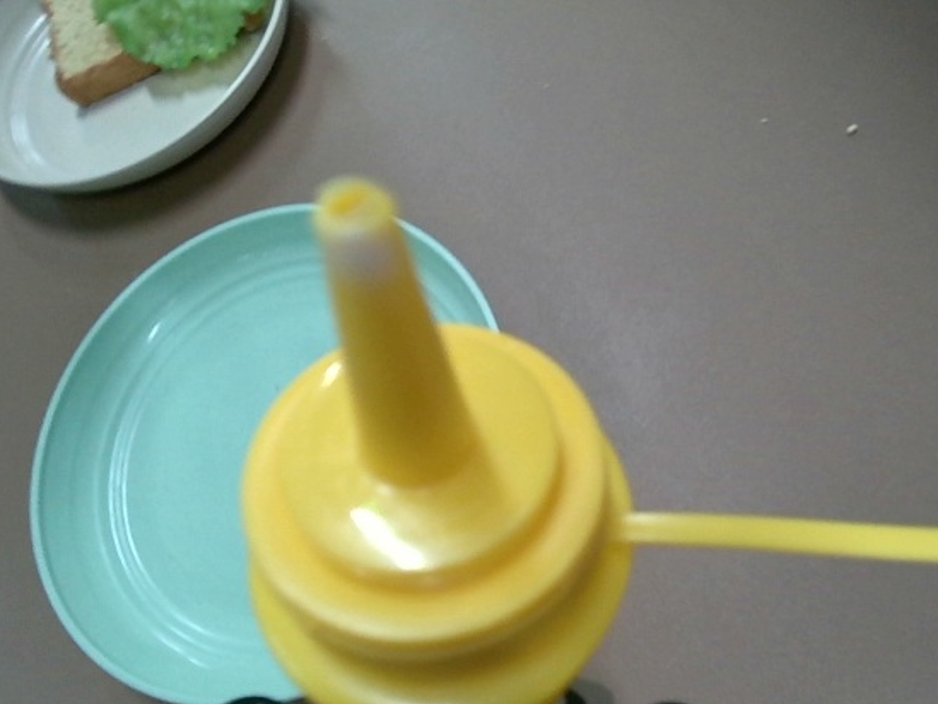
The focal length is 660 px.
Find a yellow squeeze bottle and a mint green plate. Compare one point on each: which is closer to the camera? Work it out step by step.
Yellow squeeze bottle: at (439, 499), depth ≈ 7.2 cm
Mint green plate: at (166, 392), depth ≈ 28.8 cm
Compare the depths: 7.2 < 28.8
Answer: yellow squeeze bottle
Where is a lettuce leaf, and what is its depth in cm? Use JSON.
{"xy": [170, 35], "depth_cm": 34.1}
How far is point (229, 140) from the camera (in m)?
0.344
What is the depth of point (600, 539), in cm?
7.9
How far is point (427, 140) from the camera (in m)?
0.317
